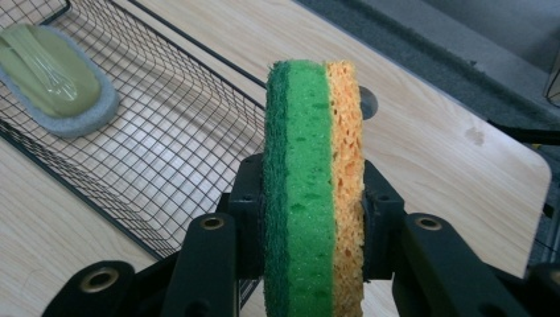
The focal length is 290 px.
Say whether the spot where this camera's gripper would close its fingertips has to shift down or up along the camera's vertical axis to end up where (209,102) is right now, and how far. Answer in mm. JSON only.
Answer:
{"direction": "up", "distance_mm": 73}

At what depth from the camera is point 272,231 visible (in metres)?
0.07

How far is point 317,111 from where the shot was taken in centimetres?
7.8

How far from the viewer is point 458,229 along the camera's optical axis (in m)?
0.31

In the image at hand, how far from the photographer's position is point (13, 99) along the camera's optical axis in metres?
0.30

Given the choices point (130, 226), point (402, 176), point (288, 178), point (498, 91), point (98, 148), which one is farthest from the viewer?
point (498, 91)

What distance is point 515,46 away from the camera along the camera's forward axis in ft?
4.11

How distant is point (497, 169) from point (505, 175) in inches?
0.43

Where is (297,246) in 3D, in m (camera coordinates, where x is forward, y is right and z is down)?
(0.072, 0.005, 0.022)

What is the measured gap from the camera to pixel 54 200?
272 millimetres

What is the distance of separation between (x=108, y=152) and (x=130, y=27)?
0.535 feet

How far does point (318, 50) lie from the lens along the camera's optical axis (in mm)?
372

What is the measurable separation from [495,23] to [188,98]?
156.2cm

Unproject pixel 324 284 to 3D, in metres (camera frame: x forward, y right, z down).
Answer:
(0.071, 0.011, 0.031)

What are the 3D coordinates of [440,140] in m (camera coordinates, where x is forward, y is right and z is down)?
(0.350, 0.198, -0.023)

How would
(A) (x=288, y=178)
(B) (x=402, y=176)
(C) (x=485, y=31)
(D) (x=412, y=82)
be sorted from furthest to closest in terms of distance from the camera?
(C) (x=485, y=31)
(D) (x=412, y=82)
(B) (x=402, y=176)
(A) (x=288, y=178)

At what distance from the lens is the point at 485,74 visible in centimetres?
116.9

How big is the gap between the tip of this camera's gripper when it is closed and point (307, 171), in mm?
38

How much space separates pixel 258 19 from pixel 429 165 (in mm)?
285

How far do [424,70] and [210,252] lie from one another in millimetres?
1359

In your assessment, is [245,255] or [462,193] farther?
[462,193]

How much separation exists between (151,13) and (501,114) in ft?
4.46

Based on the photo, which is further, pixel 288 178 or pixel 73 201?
pixel 73 201

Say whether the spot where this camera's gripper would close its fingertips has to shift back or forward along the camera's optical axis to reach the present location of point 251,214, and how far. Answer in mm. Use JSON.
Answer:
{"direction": "back", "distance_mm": 34}

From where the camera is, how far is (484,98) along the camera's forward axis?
3.919 feet

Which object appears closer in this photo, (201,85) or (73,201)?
(73,201)

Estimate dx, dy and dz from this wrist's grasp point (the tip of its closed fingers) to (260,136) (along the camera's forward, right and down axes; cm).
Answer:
(20.7, -2.9, -3.3)
